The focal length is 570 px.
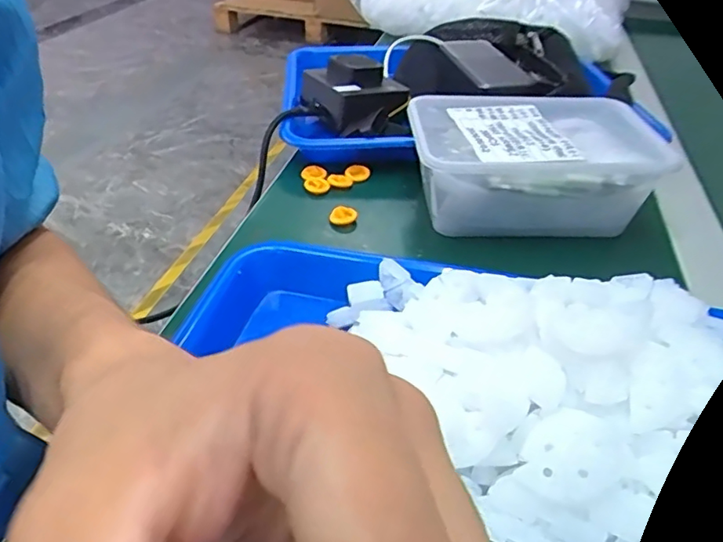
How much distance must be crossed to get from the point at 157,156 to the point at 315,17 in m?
1.172

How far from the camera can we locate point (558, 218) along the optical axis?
1.273 feet

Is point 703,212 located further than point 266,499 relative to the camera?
Yes

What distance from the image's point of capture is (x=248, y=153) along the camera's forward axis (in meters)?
1.903

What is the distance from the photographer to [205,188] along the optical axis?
177.5cm

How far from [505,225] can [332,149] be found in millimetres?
155

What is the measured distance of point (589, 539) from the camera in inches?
7.49

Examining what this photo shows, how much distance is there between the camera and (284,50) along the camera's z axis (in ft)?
8.574

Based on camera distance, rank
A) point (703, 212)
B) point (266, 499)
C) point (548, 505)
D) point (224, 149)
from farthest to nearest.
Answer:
point (224, 149) → point (703, 212) → point (548, 505) → point (266, 499)

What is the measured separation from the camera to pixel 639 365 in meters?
0.221

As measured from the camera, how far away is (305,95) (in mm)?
521

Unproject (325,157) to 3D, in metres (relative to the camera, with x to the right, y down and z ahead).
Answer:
(-0.029, -0.093, 0.465)

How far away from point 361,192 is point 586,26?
1.385 ft

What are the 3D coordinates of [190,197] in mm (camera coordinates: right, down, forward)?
(-515, -221, 1707)

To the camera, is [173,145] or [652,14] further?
[173,145]

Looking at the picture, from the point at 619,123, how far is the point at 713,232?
14.9cm

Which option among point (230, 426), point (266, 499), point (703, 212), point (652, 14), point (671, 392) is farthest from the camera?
point (652, 14)

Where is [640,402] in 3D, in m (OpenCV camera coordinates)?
(0.107, 0.051, 0.218)

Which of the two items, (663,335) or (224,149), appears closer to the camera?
(663,335)

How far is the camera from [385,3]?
73.5 cm

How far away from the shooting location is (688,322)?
23.9cm

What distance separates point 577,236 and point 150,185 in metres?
1.582

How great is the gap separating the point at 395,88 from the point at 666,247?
0.264 m
